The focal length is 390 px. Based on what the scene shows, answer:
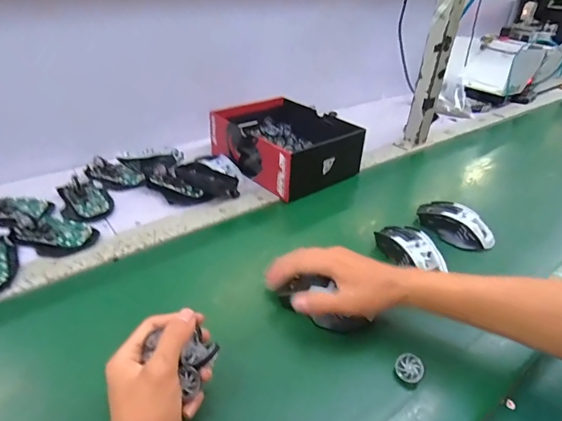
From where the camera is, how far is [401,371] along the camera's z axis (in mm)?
380

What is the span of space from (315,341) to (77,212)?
1.346 ft

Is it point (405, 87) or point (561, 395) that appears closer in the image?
point (561, 395)

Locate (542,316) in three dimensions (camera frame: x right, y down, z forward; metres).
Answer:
(0.237, 0.096, 0.351)

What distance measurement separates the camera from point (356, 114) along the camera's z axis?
44.85 inches

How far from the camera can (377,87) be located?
3.663ft

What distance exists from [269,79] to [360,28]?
0.911 feet

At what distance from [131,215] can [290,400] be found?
1.235 ft

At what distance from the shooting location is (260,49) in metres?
1.03

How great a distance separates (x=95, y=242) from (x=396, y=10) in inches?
33.70

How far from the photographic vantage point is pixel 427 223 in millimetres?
595

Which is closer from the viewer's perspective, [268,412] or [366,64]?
[268,412]

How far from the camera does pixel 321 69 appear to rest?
1098mm

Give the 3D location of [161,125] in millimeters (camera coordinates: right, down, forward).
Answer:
(-323, -228, 1045)

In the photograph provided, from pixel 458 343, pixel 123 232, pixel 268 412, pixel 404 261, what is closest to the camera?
pixel 268 412

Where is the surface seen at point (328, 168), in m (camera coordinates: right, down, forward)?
(0.082, -0.072, 0.672)

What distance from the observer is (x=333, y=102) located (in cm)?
116.6

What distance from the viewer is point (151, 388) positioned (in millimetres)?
280

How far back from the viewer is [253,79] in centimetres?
109.8

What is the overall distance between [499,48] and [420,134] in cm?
65.2

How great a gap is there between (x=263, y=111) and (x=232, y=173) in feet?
0.68

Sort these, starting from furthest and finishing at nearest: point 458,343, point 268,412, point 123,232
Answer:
point 123,232 → point 458,343 → point 268,412
